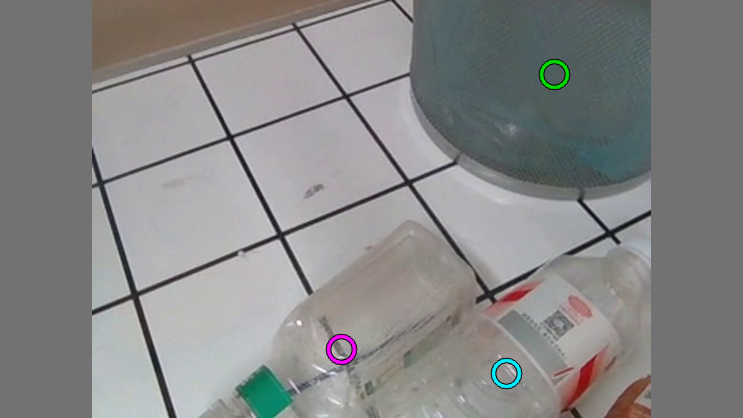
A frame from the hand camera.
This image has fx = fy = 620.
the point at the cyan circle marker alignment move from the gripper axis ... right: 7.8 cm, down: 16.4 cm
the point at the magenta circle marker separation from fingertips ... 23.8 cm
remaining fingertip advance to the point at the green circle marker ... 25.2 cm
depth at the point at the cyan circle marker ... 30.0 cm
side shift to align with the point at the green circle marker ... right: 11.4 cm
